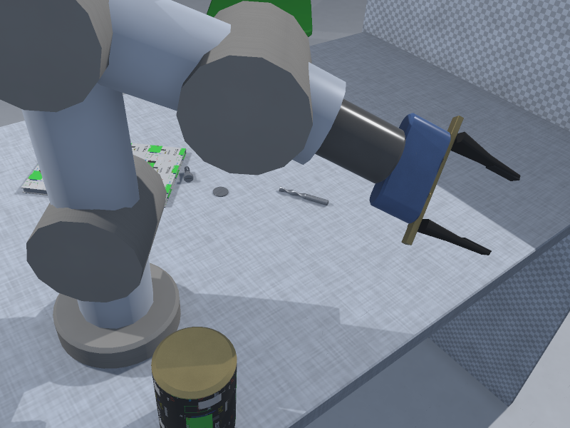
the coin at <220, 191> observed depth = 829 millimeters
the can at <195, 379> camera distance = 456 millimeters
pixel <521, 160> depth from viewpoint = 962 millimeters
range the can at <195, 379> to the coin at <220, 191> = 412 millimeters
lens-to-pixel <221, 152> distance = 437 millimeters
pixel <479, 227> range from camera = 811 millimeters
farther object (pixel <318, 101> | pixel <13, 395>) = Pixel <13, 395>
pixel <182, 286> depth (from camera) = 680 millimeters
